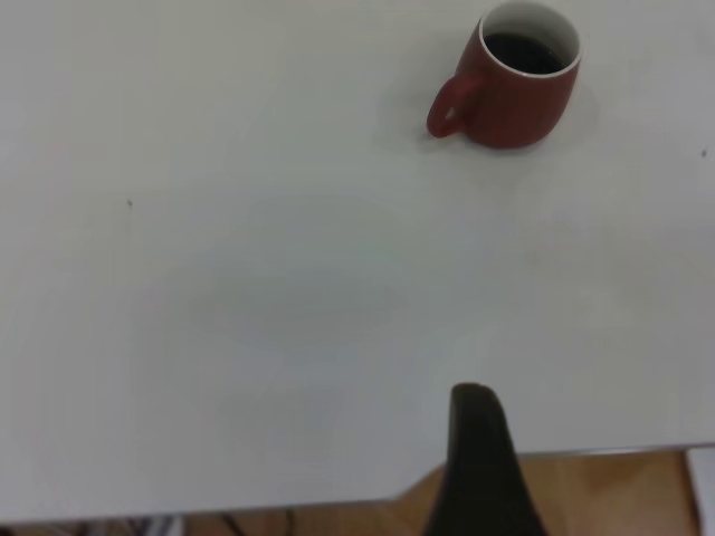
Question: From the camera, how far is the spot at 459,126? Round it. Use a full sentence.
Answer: Relative to the camera, the spot at 459,126 sits at a depth of 0.56 meters.

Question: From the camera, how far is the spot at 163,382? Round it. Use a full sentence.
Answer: Relative to the camera, the spot at 163,382 sits at a depth of 0.48 meters.

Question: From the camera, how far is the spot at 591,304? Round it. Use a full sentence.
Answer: Relative to the camera, the spot at 591,304 sits at a depth of 0.53 meters.

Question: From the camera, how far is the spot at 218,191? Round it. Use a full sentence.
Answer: Relative to the camera, the spot at 218,191 sits at a depth of 0.55 meters.

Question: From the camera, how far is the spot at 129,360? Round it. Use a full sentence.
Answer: Relative to the camera, the spot at 129,360 sits at a depth of 0.49 meters.

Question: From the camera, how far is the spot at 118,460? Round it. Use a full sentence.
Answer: Relative to the camera, the spot at 118,460 sits at a depth of 0.46 meters.

